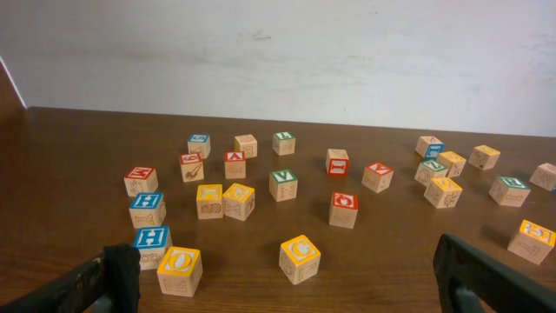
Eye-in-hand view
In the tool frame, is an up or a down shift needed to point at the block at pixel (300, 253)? It's down.
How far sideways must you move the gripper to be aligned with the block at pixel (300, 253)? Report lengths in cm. 2.2 cm to the right, more or less.
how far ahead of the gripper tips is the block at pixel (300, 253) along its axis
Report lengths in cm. About 13.7 cm.
